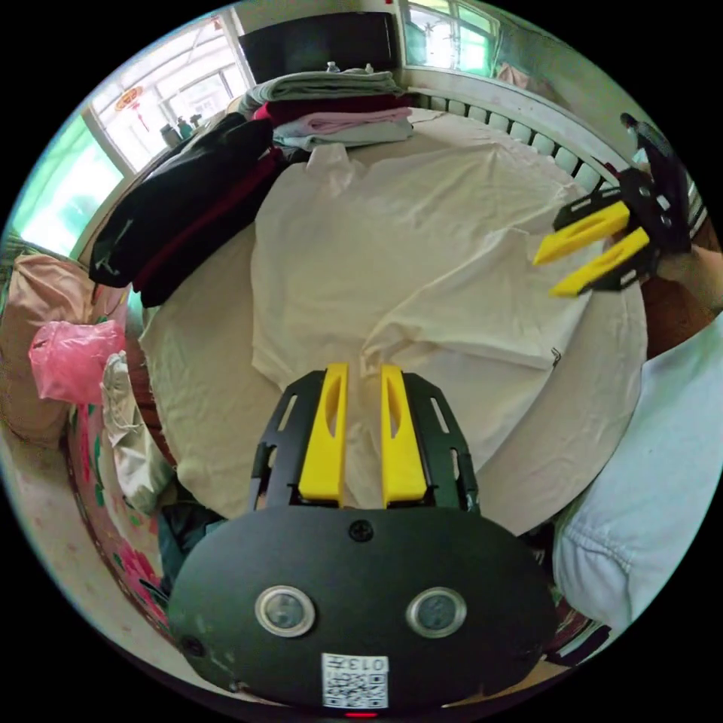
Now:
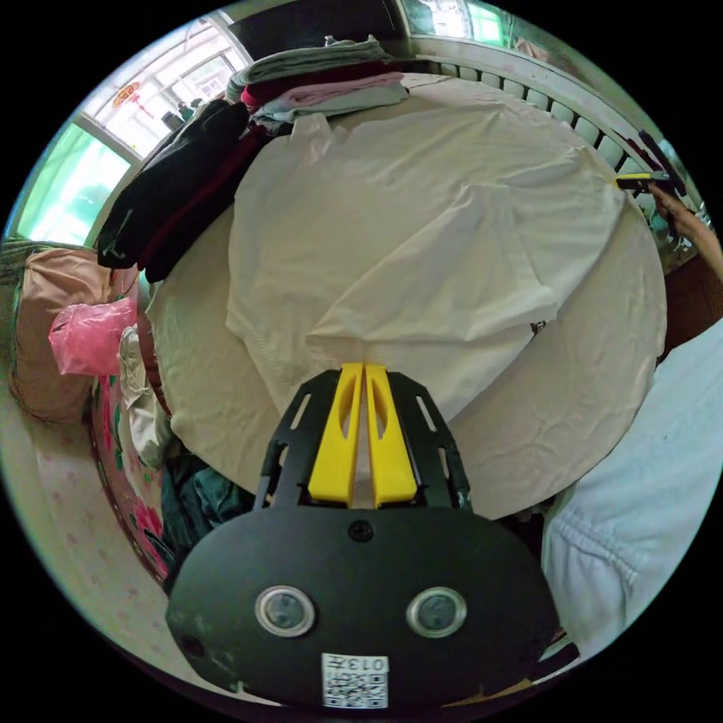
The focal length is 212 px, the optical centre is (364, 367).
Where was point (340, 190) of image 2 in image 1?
[368, 228]
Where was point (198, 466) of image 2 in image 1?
[205, 518]
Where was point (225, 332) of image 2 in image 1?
[250, 373]
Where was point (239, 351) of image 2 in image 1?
[268, 395]
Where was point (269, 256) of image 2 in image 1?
[299, 292]
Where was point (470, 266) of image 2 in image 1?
[499, 311]
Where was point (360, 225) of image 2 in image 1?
[395, 267]
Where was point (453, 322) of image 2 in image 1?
[491, 363]
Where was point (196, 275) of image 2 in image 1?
[202, 305]
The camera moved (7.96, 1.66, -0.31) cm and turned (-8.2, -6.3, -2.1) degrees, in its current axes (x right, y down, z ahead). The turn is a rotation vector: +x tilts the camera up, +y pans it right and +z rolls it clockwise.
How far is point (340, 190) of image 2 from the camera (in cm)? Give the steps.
Same point in image 1: (368, 228)
Lens distortion: too large to triangulate
Estimated depth ≈ 25.0 cm
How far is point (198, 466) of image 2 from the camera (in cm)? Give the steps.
Same point in image 1: (205, 518)
Lens distortion: too large to triangulate
Estimated depth ≈ 35.4 cm
